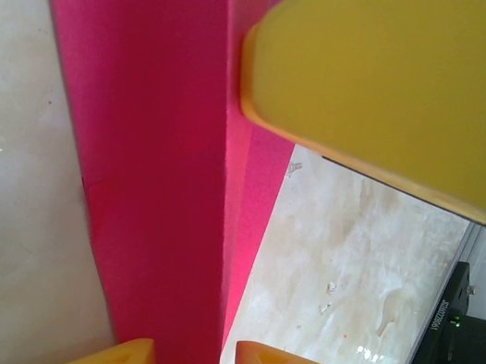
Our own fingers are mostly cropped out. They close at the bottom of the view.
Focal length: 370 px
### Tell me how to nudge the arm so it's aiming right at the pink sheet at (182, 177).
left 0.1 inches and up 1.8 inches

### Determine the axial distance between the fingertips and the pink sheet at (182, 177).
0.2 inches

